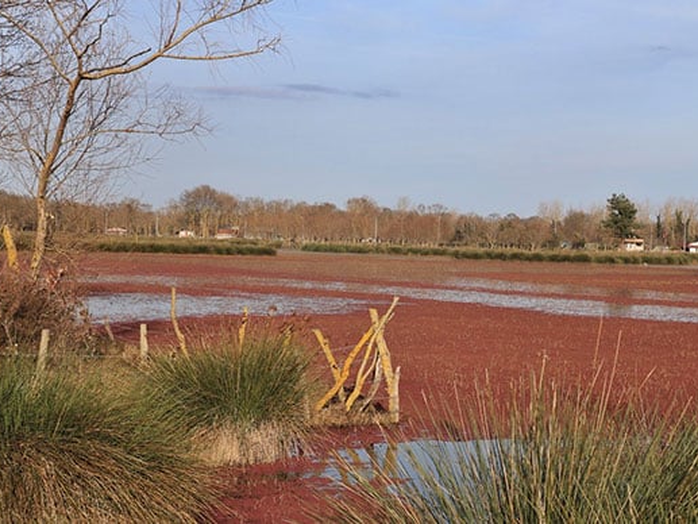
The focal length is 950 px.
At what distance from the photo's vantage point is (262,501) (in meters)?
8.35

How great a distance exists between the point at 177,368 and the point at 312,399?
5.43 ft

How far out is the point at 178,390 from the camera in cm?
1003

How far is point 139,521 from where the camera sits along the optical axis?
642cm

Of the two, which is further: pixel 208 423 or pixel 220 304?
pixel 220 304

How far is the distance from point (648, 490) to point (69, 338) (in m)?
10.6

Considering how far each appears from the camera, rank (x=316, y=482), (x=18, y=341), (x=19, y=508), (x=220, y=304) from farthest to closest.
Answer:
(x=220, y=304) → (x=18, y=341) → (x=316, y=482) → (x=19, y=508)

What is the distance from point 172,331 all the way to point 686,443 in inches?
749

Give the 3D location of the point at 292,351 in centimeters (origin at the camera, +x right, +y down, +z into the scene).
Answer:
(-64, 101, 1073)

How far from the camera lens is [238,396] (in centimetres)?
1009

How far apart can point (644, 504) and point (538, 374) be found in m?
13.7

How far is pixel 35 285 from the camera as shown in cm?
1376

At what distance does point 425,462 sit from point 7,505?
3.90 m

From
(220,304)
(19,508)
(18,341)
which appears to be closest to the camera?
(19,508)

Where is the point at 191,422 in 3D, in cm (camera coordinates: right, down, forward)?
(-161, 164, 977)

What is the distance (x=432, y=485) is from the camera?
4.77 metres

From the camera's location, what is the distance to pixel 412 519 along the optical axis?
14.9 ft

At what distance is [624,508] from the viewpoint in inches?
166

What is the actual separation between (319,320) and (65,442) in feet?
71.4

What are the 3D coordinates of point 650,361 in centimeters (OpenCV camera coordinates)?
(651, 215, 2046)

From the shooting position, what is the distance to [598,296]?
46.0 meters

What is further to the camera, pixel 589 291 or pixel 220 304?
pixel 589 291

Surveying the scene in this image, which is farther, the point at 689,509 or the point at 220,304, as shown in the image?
the point at 220,304
